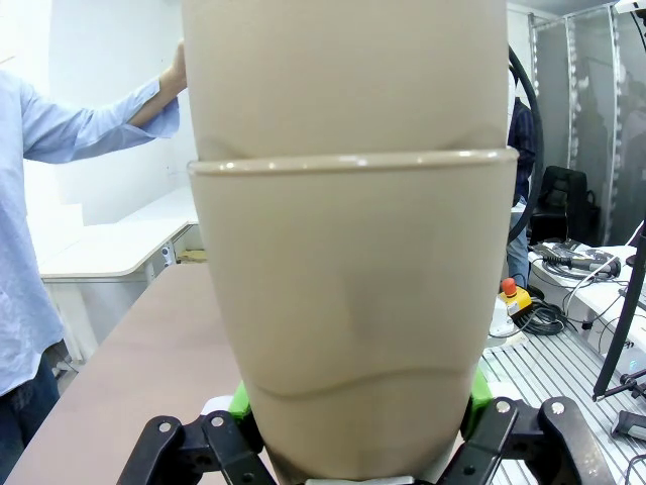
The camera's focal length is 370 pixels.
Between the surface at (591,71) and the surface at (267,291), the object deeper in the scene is the surface at (591,71).
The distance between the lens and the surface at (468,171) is 6.4 cm.
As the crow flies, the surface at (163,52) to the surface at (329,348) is 361.4 cm.
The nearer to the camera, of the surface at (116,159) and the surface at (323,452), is the surface at (323,452).
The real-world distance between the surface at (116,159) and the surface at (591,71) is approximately 391.5 cm.
